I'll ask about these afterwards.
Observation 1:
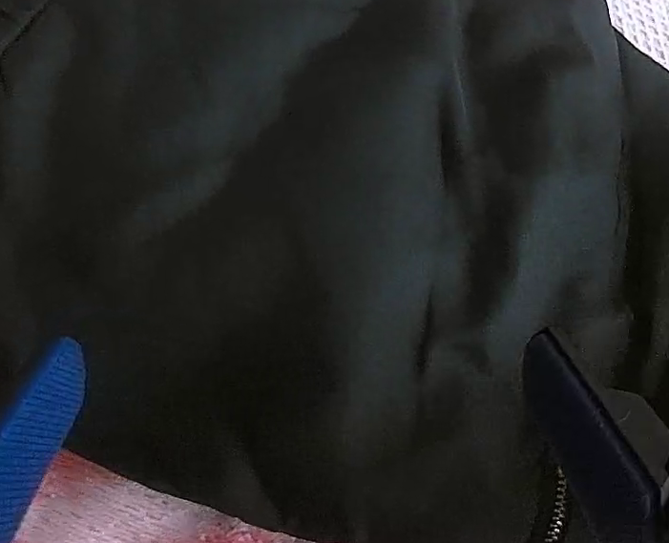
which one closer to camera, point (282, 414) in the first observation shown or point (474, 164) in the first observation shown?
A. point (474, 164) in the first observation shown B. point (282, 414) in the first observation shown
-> B
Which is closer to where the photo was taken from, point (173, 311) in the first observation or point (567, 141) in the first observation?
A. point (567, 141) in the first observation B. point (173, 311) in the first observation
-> B
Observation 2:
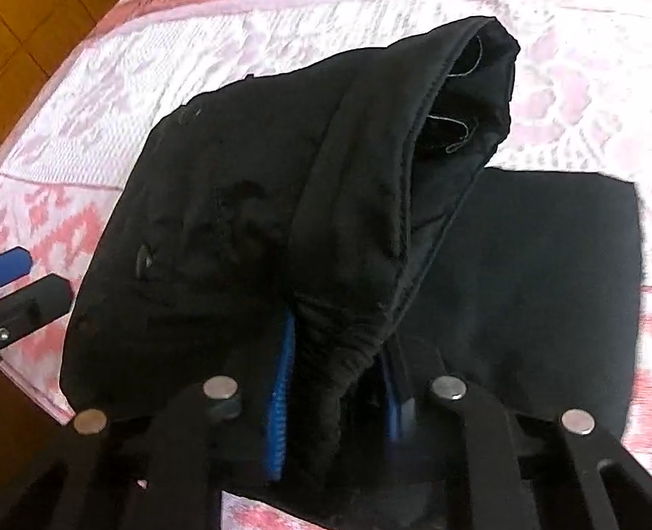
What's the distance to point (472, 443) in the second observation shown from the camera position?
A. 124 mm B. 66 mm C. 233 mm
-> B
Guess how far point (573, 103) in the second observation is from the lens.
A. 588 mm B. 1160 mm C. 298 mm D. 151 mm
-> C
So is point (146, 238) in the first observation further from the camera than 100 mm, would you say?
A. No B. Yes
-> B
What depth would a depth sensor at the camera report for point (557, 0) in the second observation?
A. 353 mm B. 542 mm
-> A
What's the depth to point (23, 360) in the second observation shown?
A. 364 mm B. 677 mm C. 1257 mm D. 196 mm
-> A
